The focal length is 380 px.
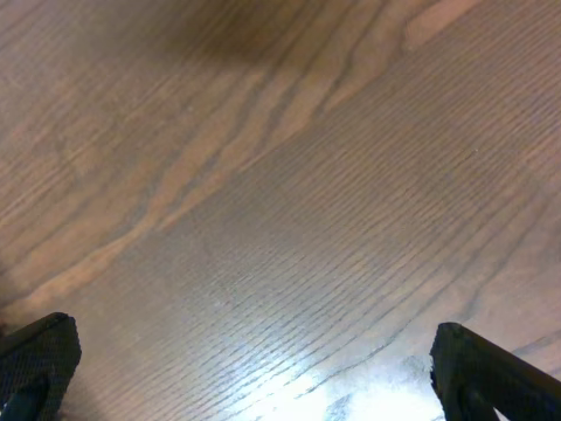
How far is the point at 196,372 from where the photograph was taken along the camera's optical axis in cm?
28.7

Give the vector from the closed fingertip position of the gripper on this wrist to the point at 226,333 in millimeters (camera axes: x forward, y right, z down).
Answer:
(190, -34, 59)

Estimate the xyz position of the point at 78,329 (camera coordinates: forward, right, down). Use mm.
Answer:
(288, -160, 94)

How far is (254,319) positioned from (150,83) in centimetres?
19.4

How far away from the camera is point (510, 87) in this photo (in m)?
0.271

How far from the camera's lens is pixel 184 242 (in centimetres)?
28.3

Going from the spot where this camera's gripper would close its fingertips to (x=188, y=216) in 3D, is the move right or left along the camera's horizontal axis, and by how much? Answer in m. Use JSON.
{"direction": "left", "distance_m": 0.062}

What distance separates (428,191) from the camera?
276mm

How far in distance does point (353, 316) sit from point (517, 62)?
0.688 feet

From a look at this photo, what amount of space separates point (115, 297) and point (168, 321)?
1.82 inches

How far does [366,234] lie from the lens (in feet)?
0.915

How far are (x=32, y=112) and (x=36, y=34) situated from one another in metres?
0.061

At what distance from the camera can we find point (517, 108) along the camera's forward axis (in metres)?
0.272

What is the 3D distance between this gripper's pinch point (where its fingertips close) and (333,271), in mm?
192

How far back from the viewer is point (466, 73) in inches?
10.70

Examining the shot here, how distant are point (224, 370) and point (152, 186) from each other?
0.493ft

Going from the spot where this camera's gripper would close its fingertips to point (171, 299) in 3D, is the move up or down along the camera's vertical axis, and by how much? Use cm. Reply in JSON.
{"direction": "down", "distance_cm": 3.4}

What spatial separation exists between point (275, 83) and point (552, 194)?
207mm

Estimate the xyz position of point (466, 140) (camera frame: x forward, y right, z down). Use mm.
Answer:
(274, 129, -49)

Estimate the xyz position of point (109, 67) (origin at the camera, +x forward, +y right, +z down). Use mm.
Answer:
(279, -131, -109)

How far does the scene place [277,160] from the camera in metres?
0.278

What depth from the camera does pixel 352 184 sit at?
27.7 cm
